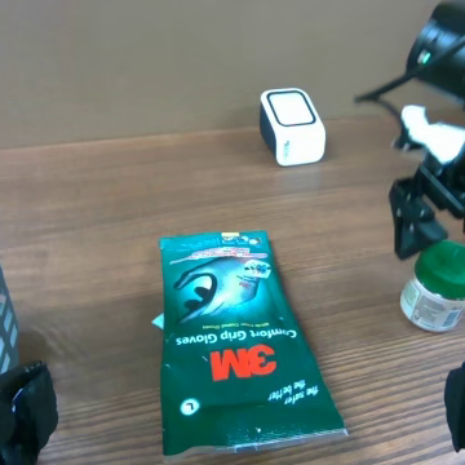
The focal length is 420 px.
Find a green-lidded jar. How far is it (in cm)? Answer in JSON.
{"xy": [450, 269], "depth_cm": 42.0}
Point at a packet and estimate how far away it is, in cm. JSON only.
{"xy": [246, 395], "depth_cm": 33.8}
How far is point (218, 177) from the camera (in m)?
0.670
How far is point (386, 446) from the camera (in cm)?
36.8
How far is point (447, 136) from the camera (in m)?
0.408
